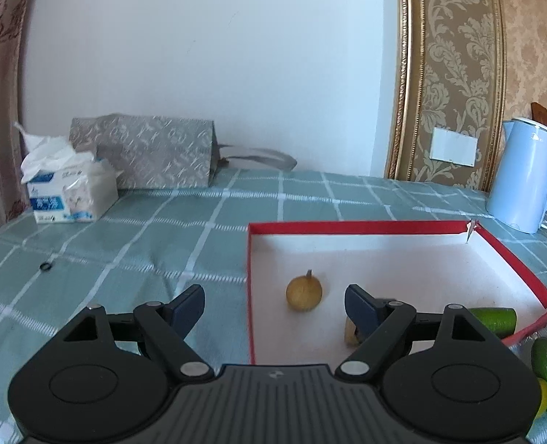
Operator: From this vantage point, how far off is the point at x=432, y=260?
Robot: approximately 0.290 m
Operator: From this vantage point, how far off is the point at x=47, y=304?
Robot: approximately 0.185 m
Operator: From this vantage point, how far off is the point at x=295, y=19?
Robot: approximately 0.584 m
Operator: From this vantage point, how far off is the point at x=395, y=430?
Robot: approximately 0.038 m
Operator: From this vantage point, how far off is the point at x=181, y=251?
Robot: approximately 0.292 m
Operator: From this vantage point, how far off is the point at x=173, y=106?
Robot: approximately 0.681 m
